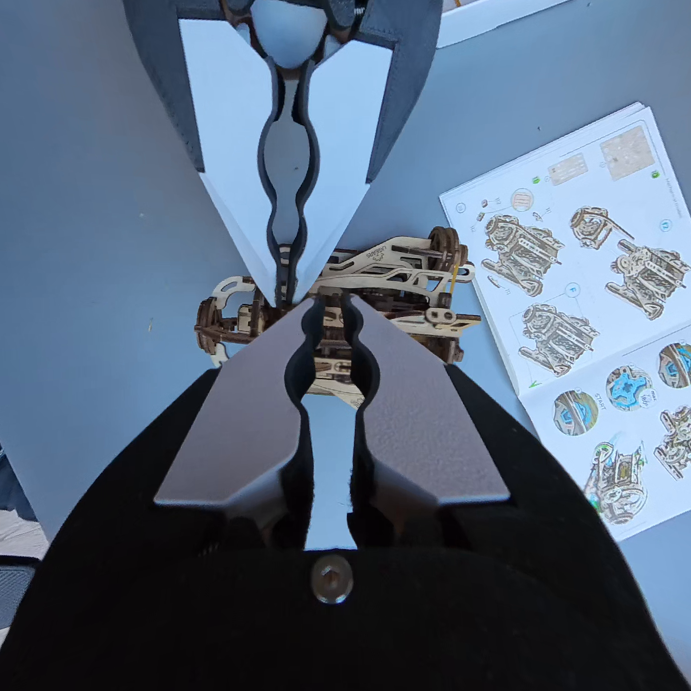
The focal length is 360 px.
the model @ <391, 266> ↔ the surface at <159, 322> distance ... 15.8 centimeters
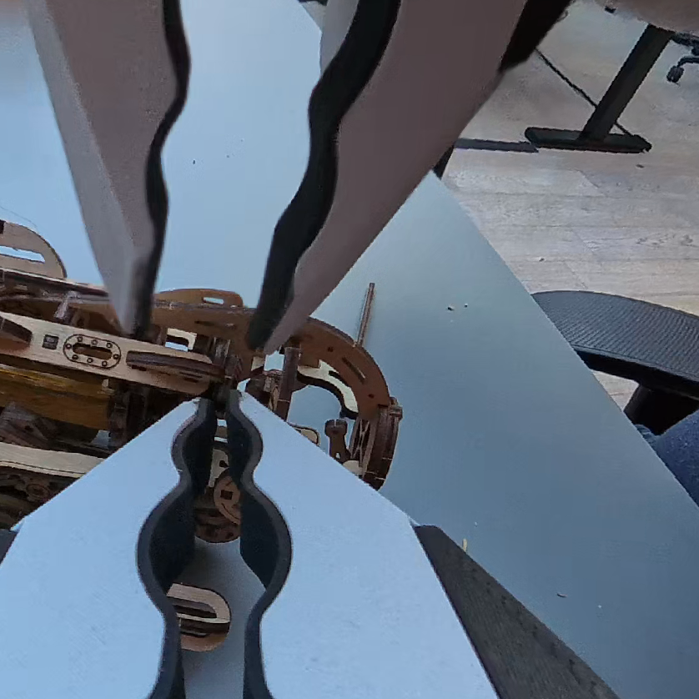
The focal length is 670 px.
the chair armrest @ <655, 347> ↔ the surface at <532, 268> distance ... 146.4 centimeters
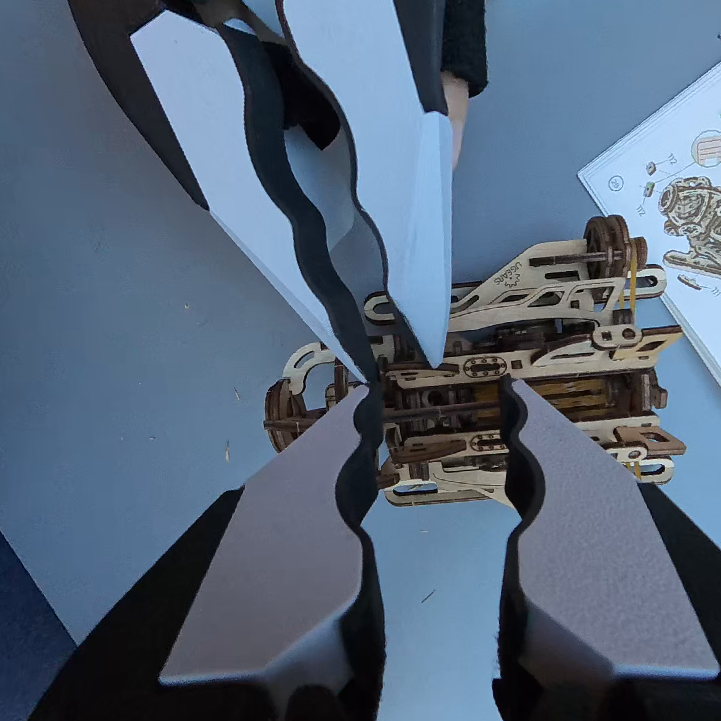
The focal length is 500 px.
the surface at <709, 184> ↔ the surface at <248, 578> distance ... 23.8 centimeters
